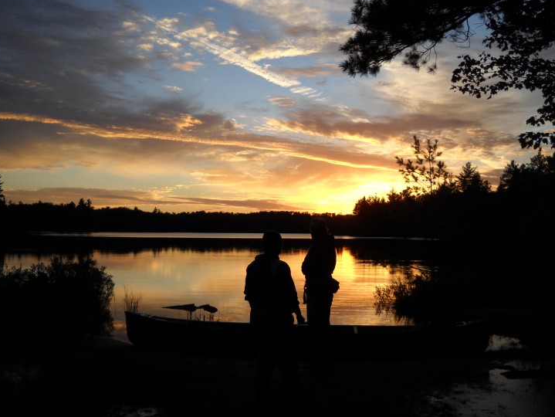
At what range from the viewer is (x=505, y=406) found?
6921 millimetres

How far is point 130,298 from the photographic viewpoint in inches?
891

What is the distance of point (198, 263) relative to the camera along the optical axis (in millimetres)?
46173

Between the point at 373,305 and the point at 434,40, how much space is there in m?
15.4

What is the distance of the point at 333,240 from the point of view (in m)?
8.14

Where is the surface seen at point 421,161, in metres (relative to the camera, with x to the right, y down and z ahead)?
(6.30, -2.05, 20.56)

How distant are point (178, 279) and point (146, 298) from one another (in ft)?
28.5

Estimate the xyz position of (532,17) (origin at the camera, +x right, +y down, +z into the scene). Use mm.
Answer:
(4991, -3742, 9164)

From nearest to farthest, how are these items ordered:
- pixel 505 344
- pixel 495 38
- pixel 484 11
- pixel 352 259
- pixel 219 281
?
pixel 484 11 → pixel 495 38 → pixel 505 344 → pixel 219 281 → pixel 352 259

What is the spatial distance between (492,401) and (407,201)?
1435cm

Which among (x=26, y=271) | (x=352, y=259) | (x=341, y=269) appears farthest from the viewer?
(x=352, y=259)

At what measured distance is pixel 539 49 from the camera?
10173mm

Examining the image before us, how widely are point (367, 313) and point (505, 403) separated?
13337mm

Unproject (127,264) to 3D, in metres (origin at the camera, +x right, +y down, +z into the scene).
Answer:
(-13.67, 5.11, 42.93)

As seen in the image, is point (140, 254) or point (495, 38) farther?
point (140, 254)

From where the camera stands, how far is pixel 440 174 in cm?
2044

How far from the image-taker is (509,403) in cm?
707

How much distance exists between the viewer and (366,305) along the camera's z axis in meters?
22.4

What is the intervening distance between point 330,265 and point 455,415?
9.80ft

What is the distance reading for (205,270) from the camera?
1557 inches

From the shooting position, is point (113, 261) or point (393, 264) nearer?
point (393, 264)

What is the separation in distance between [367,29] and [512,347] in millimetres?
8763

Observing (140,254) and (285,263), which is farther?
(140,254)
